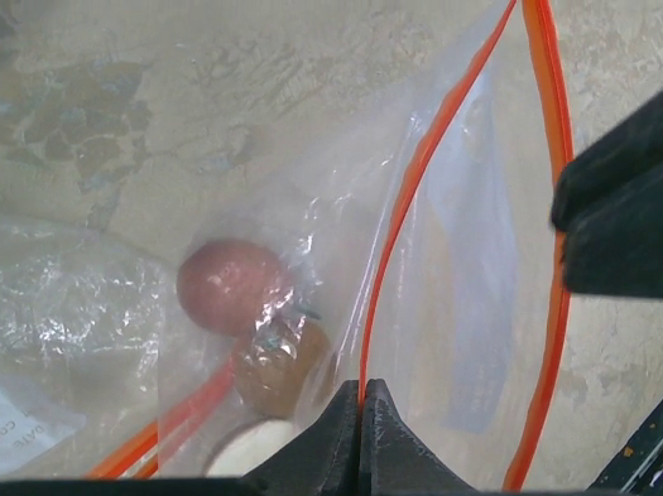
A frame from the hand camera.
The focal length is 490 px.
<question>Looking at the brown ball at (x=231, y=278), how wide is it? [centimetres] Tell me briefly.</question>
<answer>Approximately 6.5 cm.</answer>
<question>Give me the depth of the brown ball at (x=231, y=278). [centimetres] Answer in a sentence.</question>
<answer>I'd estimate 29.6 cm.</answer>
